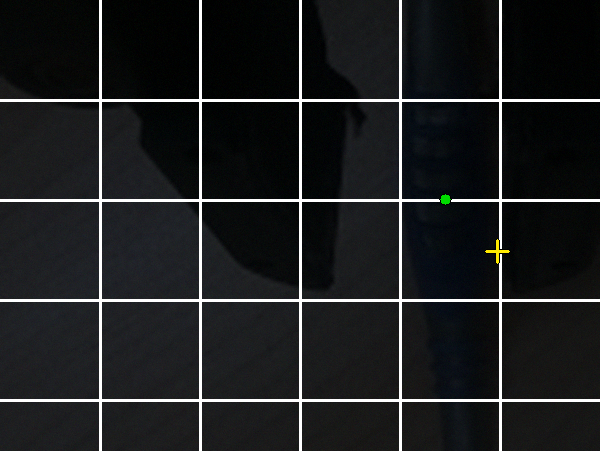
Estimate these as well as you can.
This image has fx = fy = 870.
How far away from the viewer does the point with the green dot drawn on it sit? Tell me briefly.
Maybe 11 centimeters.
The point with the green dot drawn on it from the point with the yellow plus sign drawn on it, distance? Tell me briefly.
Approximately 2 centimeters.
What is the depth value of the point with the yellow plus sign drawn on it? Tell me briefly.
About 13 centimeters.
